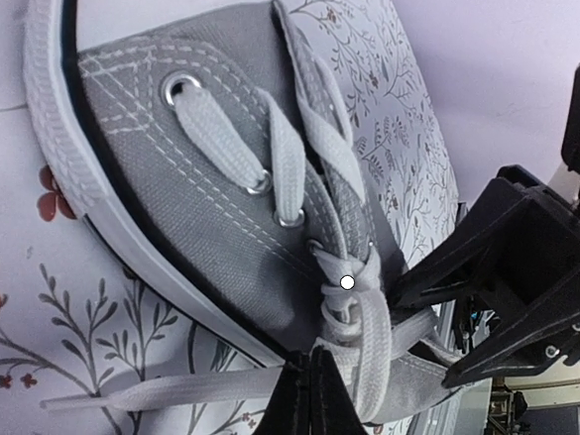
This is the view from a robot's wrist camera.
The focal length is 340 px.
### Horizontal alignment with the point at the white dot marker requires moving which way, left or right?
Pretty sure it's right.

